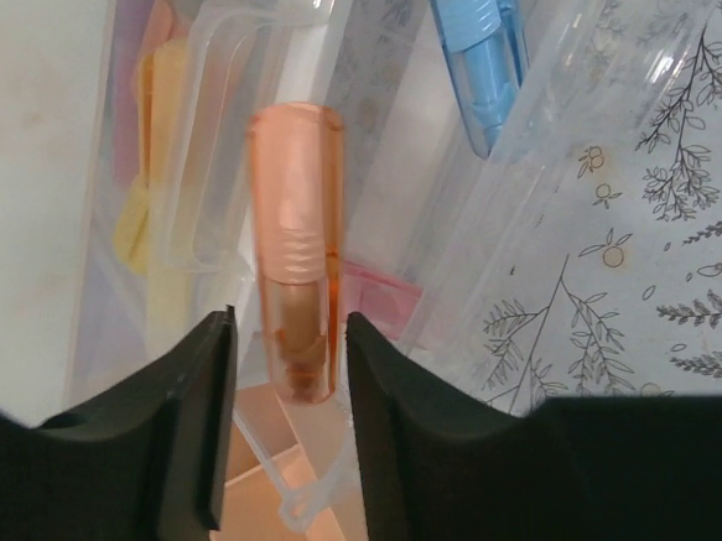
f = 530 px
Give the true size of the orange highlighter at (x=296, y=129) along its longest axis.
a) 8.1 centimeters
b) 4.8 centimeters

a)

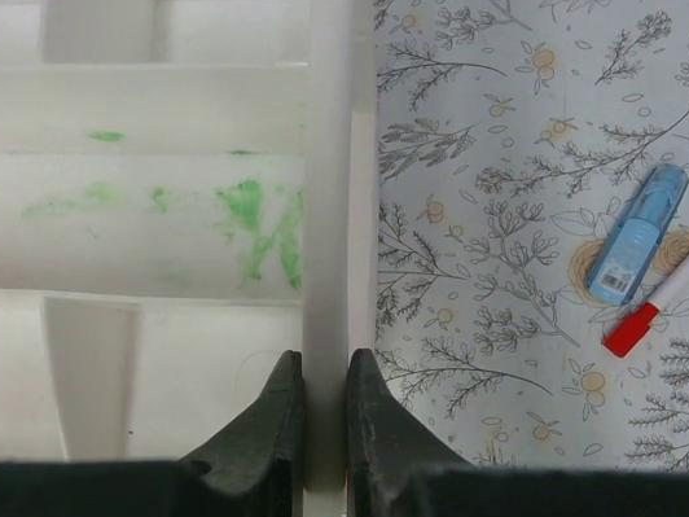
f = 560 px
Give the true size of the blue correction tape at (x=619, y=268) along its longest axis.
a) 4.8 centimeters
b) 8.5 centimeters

b)

